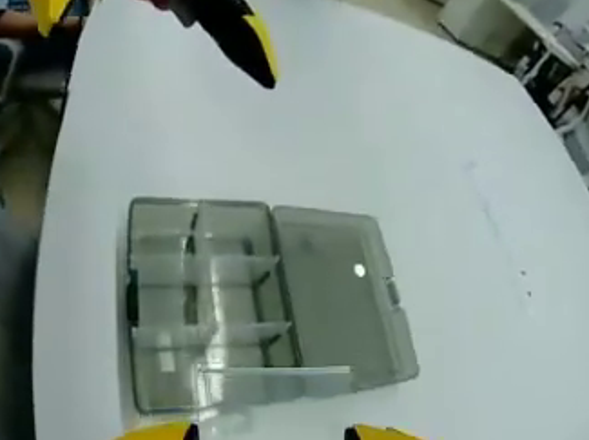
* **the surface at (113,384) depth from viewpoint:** 24 cm.
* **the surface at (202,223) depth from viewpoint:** 32 cm.
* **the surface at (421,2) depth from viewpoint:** 387 cm.
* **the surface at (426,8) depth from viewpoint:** 382 cm.
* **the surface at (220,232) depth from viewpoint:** 34 cm.
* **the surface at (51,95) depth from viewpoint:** 86 cm.
